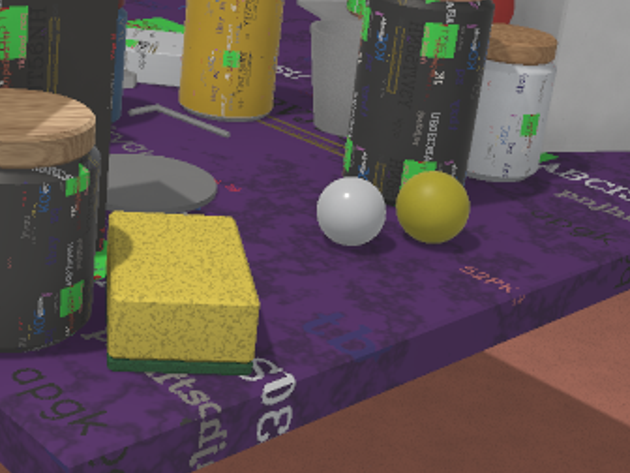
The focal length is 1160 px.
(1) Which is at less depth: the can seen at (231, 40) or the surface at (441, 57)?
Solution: the surface at (441, 57)
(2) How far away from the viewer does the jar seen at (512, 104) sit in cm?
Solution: 79.8 cm
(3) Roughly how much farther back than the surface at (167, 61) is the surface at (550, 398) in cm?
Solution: 107.0 cm
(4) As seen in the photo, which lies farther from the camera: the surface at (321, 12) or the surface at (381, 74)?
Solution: the surface at (321, 12)
